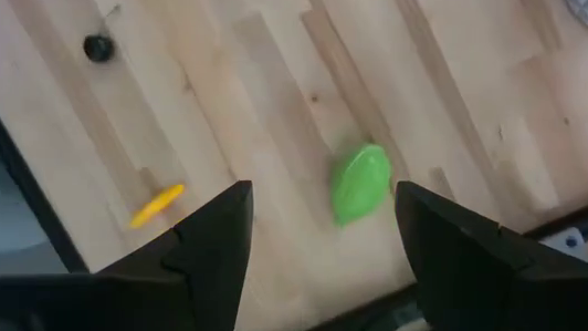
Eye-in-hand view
side-to-side offset of the small green lime-like fruit at x=361, y=176 from fingertips
Answer in a sentence. -> The lateral shift required before the jaws line up with the small green lime-like fruit at x=361, y=176 is 45 millimeters to the right.
How far forward along the approach axis does the small green lime-like fruit at x=361, y=176 sit relative to the gripper's fingertips? Answer in a sentence. -> The axial distance from the jaws to the small green lime-like fruit at x=361, y=176 is 202 millimeters.
